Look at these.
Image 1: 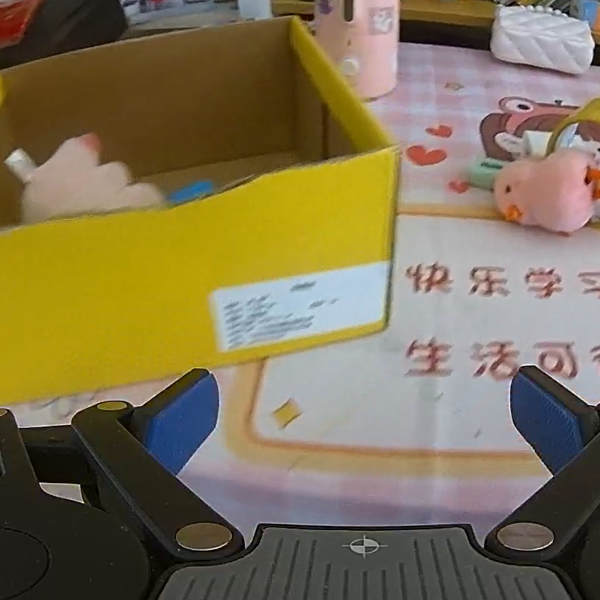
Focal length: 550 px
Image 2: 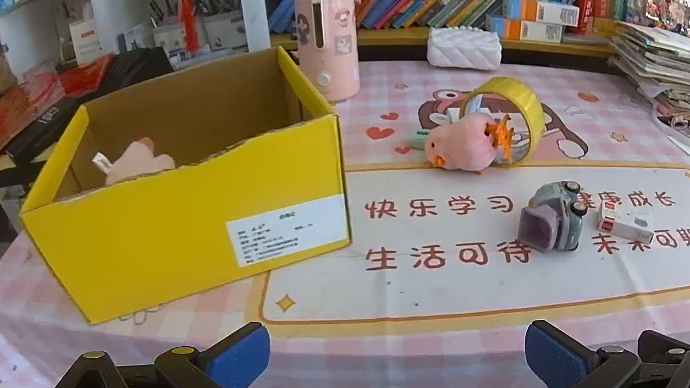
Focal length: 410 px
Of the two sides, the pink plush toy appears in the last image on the right.
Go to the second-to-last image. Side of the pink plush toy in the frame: left.
